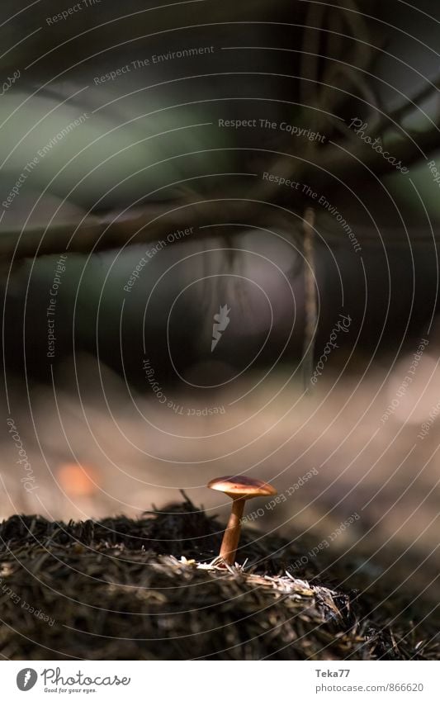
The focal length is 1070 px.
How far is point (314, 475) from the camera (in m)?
0.796
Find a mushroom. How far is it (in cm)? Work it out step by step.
Position in the image: (238, 507)
Edges: (224, 561), (244, 477)
Size in the image = sqrt((244 - 224)^2 + (561 - 477)^2) = 86 px
Physical size ≈ 5.6 cm
Depth = focal length * physical size / size in the image = 1070 * 5.6 / 86 = 69.7 cm
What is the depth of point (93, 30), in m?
0.761
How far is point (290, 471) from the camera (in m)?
0.799
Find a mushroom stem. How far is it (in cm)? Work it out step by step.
Position in the image: (233, 532)
Edges: (228, 564), (239, 497)
Size in the image = sqrt((239 - 228)^2 + (564 - 497)^2) = 68 px
Physical size ≈ 4.5 cm
Depth = focal length * physical size / size in the image = 1070 * 4.5 / 68 = 70.8 cm
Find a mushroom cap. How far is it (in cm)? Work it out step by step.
Position in the image: (242, 486)
Edges: (208, 483), (276, 490)
Size in the image = sqrt((276 - 208)^2 + (490 - 483)^2) = 68 px
Physical size ≈ 4.4 cm
Depth = focal length * physical size / size in the image = 1070 * 4.4 / 68 = 69.2 cm
